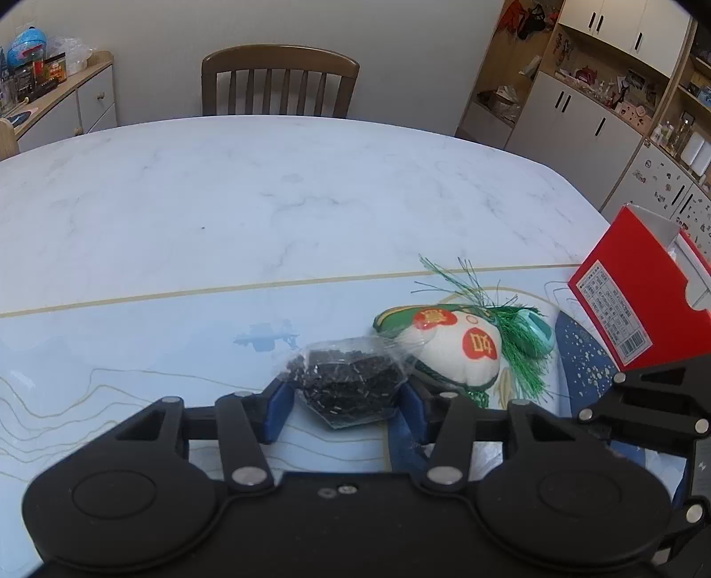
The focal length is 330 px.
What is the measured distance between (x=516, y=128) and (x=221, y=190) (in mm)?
2691

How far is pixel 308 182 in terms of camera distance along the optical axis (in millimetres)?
297

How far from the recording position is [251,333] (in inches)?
7.36

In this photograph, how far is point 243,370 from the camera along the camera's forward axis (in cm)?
17.1

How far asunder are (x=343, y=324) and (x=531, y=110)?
8.758 ft

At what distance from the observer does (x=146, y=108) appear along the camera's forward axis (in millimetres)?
774

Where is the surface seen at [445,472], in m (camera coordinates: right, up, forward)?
(0.020, -0.035, 0.061)

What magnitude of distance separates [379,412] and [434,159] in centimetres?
36.4

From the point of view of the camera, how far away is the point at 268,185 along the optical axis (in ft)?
0.931

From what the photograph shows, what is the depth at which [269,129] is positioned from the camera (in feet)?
1.189

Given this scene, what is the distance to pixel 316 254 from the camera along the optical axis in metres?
0.238

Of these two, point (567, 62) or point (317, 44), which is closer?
point (317, 44)

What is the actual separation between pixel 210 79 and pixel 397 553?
3.252 feet

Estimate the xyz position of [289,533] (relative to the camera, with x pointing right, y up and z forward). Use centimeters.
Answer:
(-1.0, -3.9, 4.5)

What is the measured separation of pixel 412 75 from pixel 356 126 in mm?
831

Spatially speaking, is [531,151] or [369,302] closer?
[369,302]

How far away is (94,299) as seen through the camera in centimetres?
17.3

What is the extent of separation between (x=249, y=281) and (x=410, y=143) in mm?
328

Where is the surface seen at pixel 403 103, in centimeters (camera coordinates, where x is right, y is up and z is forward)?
(20.3, 74.7, 106.6)

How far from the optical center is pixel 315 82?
33.35 inches

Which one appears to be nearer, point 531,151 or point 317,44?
point 317,44

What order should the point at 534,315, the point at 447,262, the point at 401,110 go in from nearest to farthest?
the point at 534,315
the point at 447,262
the point at 401,110

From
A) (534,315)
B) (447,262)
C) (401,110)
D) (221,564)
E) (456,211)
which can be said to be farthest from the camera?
(401,110)
